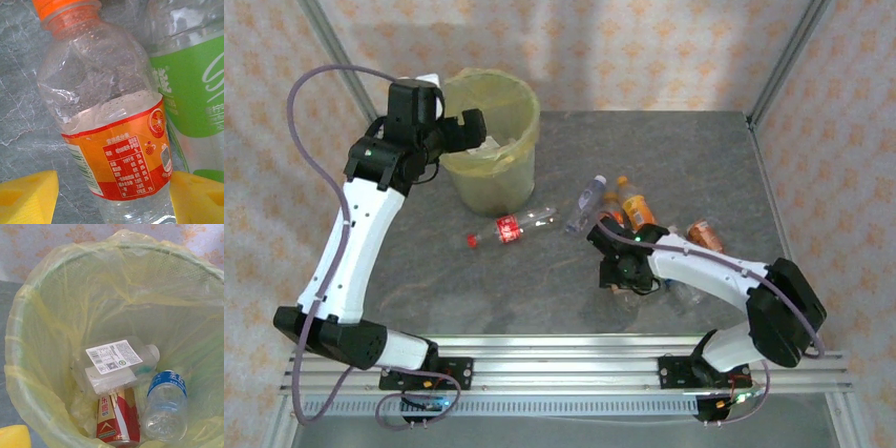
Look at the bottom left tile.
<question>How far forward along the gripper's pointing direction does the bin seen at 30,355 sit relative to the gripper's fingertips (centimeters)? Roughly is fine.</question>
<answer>11 centimeters</answer>
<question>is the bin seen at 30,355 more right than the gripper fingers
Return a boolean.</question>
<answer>false</answer>
